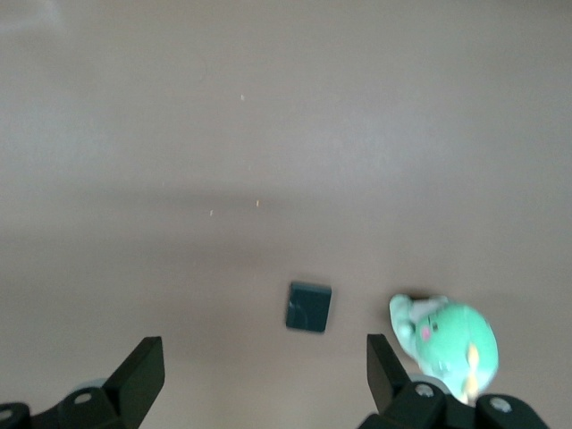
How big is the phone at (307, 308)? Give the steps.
Physical size ≈ 8.7 cm
Endpoints: (304, 330), (311, 283)
Size in the image = √((311 − 304)² + (330 − 283)²) = 48 px
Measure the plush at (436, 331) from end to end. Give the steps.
Physical size ≈ 19.3 cm
Endpoints: (391, 298), (494, 375)
Size in the image = √((494 − 391)² + (375 − 298)²) = 129 px
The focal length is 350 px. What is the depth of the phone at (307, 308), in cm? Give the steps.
Distance from the camera = focal length × physical size ÷ size in the image = 350 × 8.7 ÷ 48 = 63.4 cm
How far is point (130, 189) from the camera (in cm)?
60.8
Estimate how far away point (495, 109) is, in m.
0.557
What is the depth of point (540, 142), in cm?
56.1
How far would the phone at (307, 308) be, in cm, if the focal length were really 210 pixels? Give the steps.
Distance from the camera = focal length × physical size ÷ size in the image = 210 × 8.7 ÷ 48 = 38.1 cm
